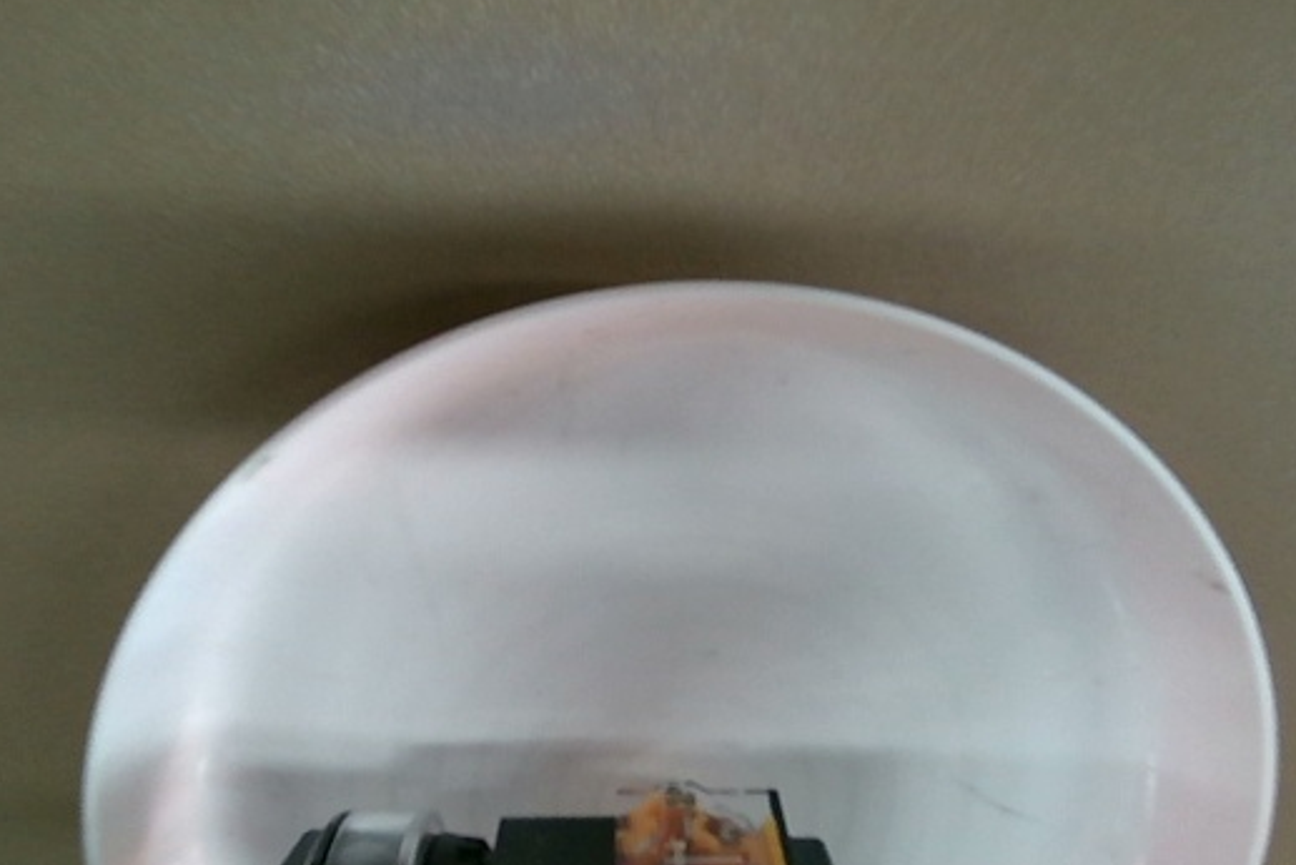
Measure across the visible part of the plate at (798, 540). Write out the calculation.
True size: about 16.6 cm
Edge pixels: (137, 608), (1266, 670)
Size in the image = sqrt((1266 - 137)^2 + (670 - 608)^2) = 1131 px
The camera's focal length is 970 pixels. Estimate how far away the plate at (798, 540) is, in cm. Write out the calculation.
Depth = focal length * true size / size in the image = 970 * 16.6 / 1131 = 14.2 cm
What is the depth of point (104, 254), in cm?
13.8
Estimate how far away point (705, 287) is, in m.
0.126
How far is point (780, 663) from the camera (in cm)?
16.3
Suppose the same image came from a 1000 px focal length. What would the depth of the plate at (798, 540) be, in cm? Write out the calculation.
Depth = focal length * true size / size in the image = 1000 * 16.6 / 1131 = 14.7 cm
